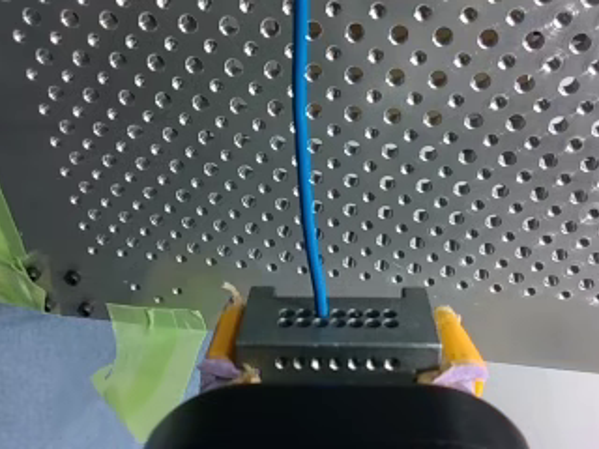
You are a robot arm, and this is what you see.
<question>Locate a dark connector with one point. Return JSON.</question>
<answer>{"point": [339, 337]}</answer>
